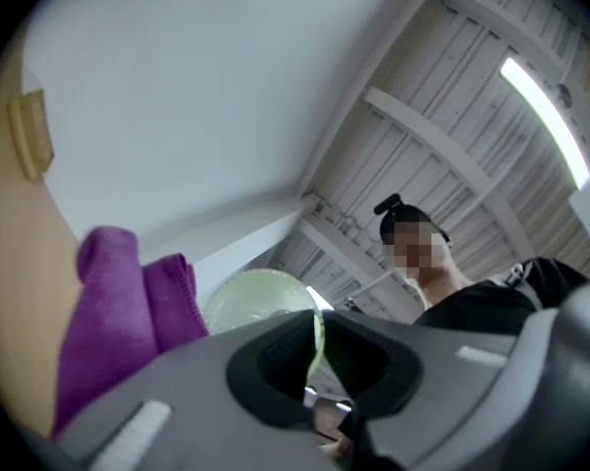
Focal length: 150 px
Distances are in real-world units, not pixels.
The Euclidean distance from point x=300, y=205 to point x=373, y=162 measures 0.8 metres.
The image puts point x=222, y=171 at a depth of 0.8 metres.
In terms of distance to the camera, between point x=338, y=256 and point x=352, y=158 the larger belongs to point x=338, y=256.
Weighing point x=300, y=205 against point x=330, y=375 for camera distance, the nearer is point x=300, y=205.
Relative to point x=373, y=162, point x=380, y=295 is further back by 0.3 metres.
